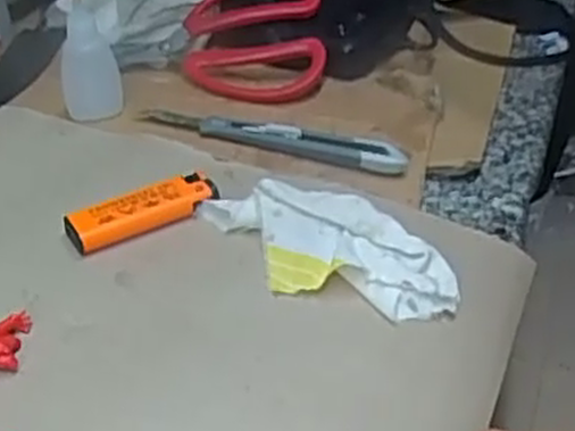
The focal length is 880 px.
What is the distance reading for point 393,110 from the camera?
0.555 metres

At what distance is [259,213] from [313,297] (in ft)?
0.189

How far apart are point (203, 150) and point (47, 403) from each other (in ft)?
0.629

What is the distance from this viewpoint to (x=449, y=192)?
1.668 ft

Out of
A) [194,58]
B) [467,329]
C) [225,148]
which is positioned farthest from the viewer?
[194,58]

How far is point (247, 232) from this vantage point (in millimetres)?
450

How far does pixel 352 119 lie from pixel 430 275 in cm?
14.9

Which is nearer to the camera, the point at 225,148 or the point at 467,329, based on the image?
the point at 467,329

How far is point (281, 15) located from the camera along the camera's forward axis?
58.4 centimetres

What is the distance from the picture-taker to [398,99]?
0.560 meters

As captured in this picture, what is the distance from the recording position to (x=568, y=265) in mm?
1678

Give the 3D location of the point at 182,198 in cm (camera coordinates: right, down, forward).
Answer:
(-5.5, -0.9, 46.0)

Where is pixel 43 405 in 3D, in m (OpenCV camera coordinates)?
(-0.106, 0.082, 0.367)

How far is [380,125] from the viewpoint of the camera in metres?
0.540

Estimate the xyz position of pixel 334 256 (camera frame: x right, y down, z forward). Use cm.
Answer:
(2.2, 2.0, 42.1)

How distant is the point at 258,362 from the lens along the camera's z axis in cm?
38.8

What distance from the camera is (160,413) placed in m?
0.366

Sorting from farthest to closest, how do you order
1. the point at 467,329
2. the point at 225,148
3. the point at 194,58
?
the point at 194,58 → the point at 225,148 → the point at 467,329

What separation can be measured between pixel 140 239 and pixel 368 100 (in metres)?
0.193

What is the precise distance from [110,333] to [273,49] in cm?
24.2

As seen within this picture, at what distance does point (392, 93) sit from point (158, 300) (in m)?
0.225

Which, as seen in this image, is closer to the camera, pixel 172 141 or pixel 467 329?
pixel 467 329
